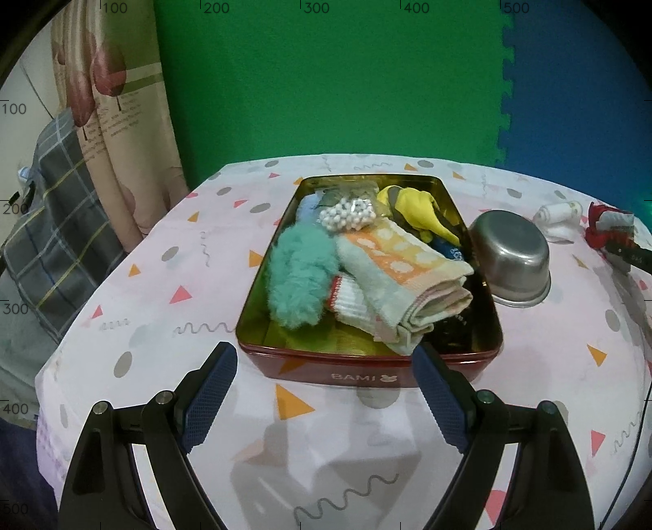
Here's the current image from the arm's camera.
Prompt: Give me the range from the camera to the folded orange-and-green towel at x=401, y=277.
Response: Close to 0.143 m.

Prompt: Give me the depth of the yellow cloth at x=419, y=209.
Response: The depth is 0.194 m.

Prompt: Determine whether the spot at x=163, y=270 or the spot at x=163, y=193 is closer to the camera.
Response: The spot at x=163, y=270 is in front.

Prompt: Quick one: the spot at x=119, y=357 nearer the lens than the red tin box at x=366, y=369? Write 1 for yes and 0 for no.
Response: 0

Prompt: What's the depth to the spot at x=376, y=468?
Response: Its depth is about 0.126 m.

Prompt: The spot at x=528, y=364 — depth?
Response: Somewhere near 0.149 m.

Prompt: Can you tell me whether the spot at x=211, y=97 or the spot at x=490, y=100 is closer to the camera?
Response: Looks like the spot at x=490, y=100.

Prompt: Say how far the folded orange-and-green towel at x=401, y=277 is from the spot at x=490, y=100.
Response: Approximately 0.451 m.

